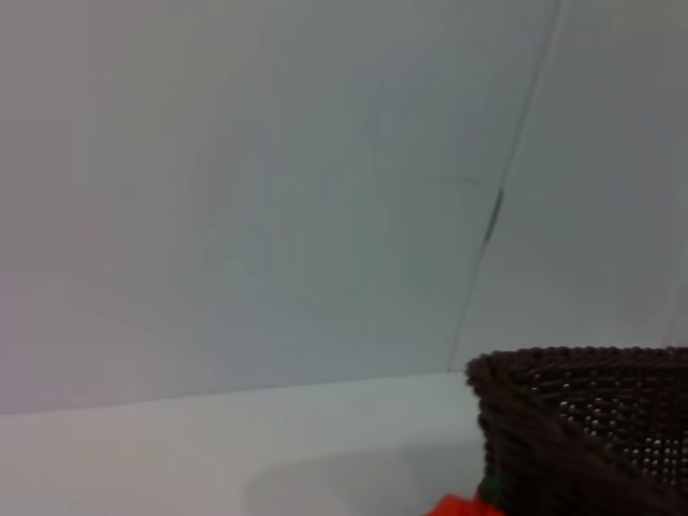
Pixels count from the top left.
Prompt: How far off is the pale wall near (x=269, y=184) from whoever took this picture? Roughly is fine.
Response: It's roughly 19 in from the lens.

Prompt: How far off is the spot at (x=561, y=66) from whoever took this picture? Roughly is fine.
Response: It's roughly 20 in from the lens.

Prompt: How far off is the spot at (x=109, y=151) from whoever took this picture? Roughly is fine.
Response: It's roughly 16 in from the lens.

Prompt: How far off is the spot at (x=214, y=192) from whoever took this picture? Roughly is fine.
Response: It's roughly 18 in from the lens.

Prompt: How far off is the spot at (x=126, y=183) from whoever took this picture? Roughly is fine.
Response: It's roughly 17 in from the lens.

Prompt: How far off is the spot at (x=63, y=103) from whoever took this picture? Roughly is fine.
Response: It's roughly 16 in from the lens.

